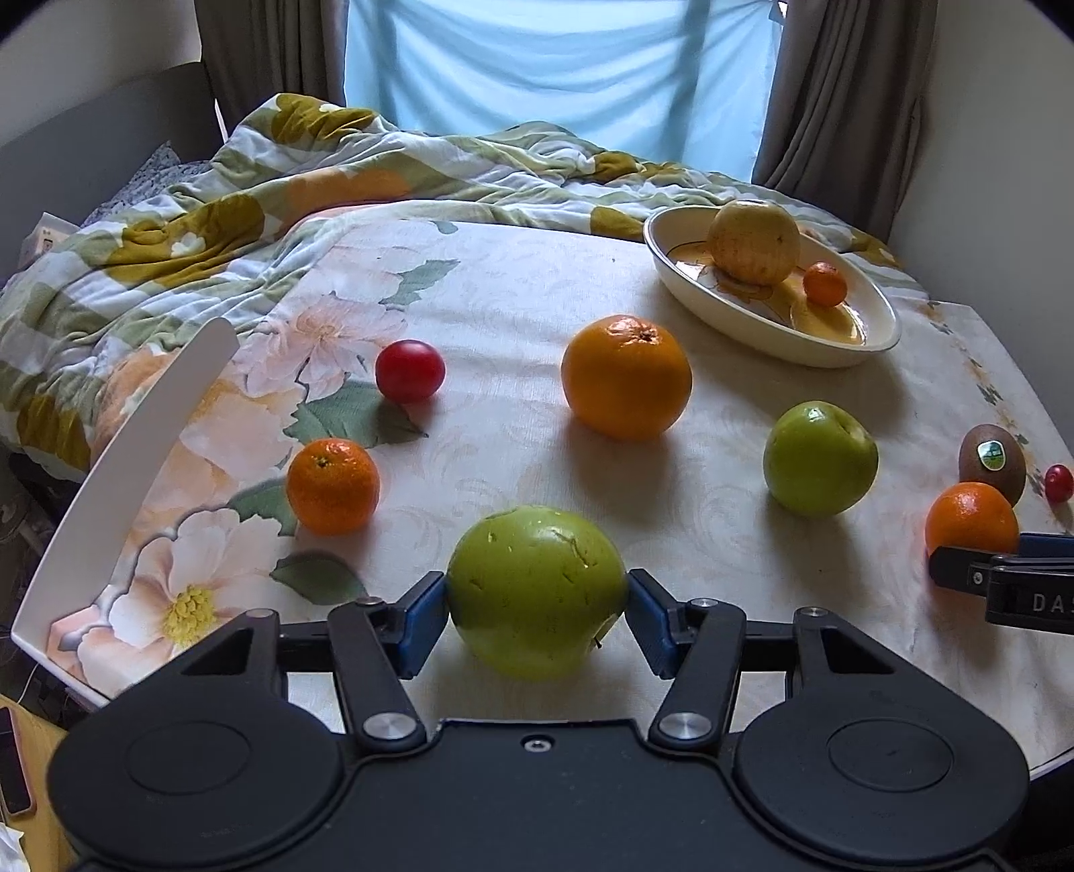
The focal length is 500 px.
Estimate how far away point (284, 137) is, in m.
0.77
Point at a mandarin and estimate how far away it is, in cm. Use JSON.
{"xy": [333, 485], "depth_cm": 16.2}
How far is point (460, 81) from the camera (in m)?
1.12
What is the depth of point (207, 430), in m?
0.20
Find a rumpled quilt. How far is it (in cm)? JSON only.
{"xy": [202, 202], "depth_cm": 69.6}
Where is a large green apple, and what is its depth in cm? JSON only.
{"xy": [538, 591], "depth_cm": 11.8}
